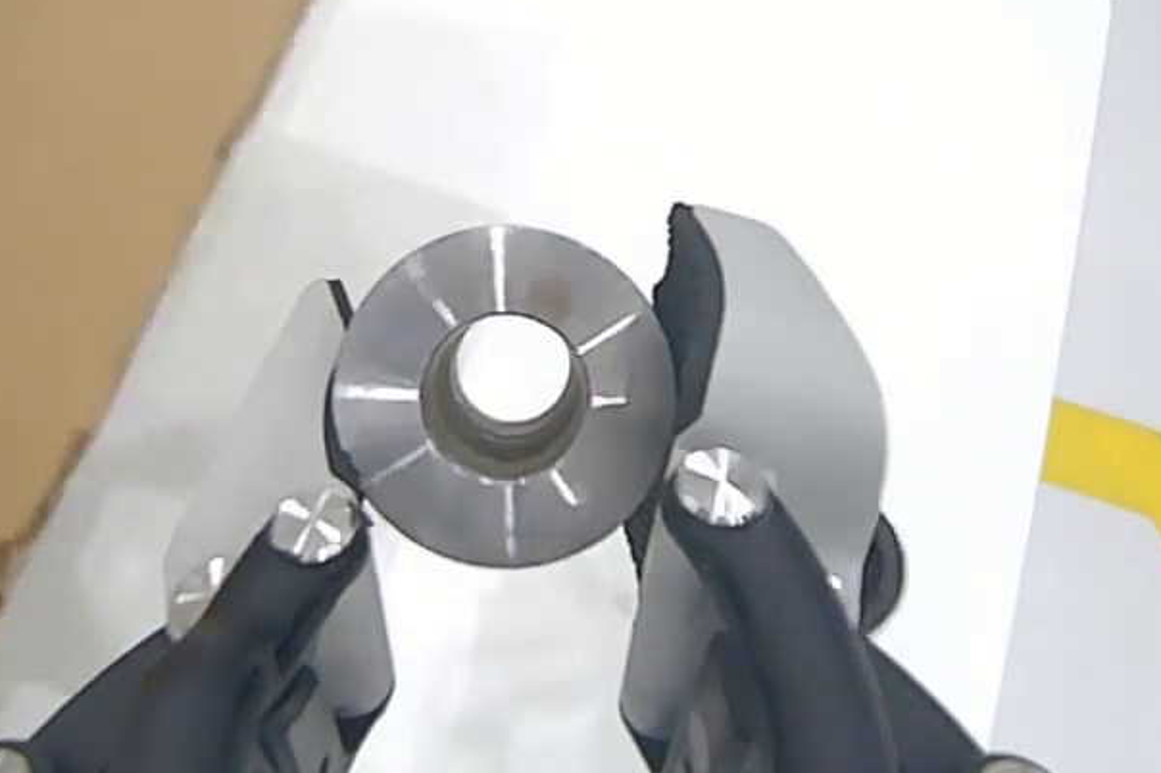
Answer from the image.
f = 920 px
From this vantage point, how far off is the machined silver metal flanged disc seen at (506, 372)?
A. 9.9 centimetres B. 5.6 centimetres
A.
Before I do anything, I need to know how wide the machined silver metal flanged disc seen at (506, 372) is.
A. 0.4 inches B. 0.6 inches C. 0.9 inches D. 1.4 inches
D.
